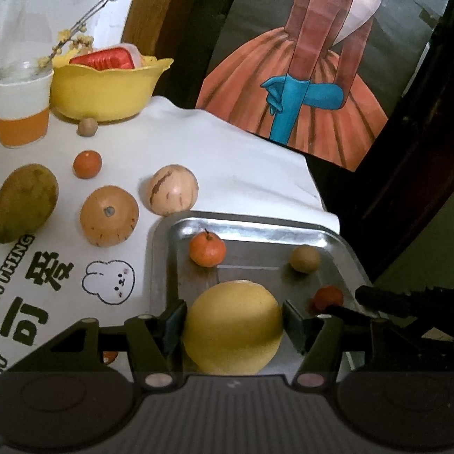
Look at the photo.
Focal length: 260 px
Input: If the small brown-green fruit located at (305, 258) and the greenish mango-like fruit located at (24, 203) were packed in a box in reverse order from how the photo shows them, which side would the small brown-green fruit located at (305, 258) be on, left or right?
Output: left
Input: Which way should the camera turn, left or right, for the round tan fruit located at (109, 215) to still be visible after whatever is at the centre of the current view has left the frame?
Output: left
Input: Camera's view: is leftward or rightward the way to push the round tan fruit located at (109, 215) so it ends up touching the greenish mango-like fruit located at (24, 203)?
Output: leftward
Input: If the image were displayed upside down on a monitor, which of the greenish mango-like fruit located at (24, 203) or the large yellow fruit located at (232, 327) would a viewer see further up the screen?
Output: the large yellow fruit
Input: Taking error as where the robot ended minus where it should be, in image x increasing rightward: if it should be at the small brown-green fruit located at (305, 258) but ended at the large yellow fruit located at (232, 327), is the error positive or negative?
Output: negative
